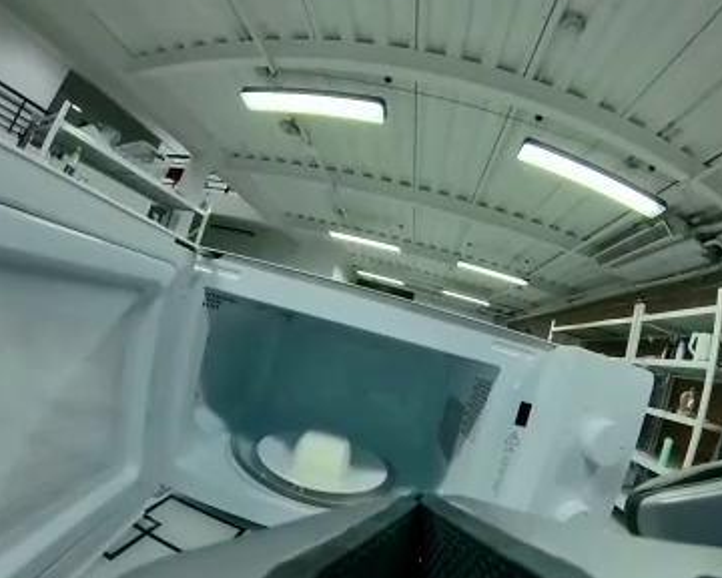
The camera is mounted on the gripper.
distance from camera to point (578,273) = 142 in
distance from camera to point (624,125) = 60 in
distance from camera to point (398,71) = 73 in
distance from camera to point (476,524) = 3 in
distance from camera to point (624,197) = 69 in
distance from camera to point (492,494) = 8 in
